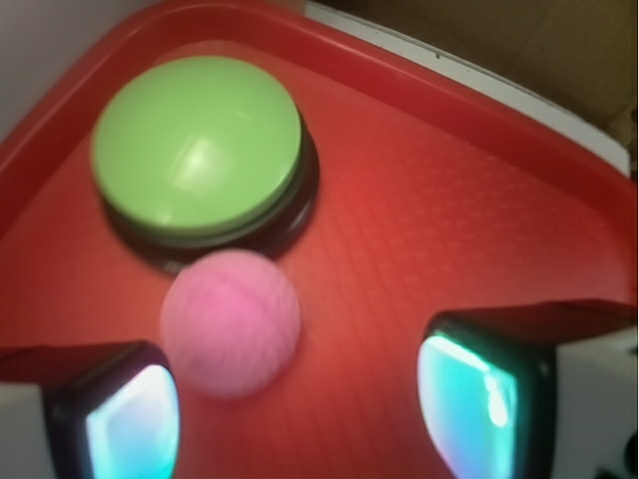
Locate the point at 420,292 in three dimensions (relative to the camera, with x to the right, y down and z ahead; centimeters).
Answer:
(4.9, 2.0, 13.5)

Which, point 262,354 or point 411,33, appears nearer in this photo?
point 262,354

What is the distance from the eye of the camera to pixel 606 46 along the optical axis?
152 millimetres

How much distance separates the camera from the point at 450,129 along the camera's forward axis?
0.161 m

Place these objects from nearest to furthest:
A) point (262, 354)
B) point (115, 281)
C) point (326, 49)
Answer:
1. point (262, 354)
2. point (115, 281)
3. point (326, 49)

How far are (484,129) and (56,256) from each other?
20.1 cm

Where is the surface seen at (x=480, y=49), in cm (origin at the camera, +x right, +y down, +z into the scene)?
(10.6, -11.6, 18.6)

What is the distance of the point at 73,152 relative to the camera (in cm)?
14.7

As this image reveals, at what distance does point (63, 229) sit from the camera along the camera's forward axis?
135 mm

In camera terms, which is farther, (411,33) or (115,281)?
(411,33)

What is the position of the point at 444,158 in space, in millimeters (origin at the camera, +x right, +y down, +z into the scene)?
(68, -42, 157)

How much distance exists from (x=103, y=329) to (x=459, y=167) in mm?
171

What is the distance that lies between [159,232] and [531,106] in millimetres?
211

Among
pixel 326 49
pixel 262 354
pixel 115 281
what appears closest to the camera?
pixel 262 354

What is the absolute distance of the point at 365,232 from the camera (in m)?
0.142

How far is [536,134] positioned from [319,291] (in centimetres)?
12.7

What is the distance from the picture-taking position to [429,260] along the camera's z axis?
0.459 feet

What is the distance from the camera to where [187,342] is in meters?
0.095

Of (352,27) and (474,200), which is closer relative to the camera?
(474,200)

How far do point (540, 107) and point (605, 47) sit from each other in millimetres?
46

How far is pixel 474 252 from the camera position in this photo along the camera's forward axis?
143mm

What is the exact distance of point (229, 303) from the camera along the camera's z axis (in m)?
0.095

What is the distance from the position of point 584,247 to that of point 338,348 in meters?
0.129
